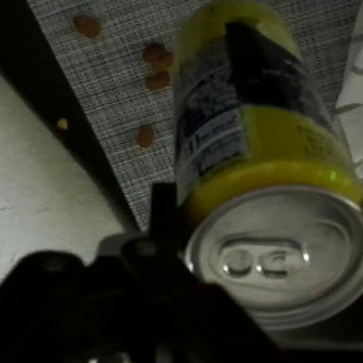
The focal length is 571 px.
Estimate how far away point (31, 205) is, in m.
0.37
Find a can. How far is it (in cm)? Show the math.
Location: (282, 138)
Edge pixels: (174, 180), (347, 147)
Size in the image = sqrt((347 - 174)^2 + (180 - 147)^2) = 176 px
Physical size ≈ 4.9 cm
Distance from the camera = focal length * physical size / size in the image = 571 * 4.9 / 176 = 15.9 cm
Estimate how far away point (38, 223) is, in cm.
37.1
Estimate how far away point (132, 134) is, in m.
0.42
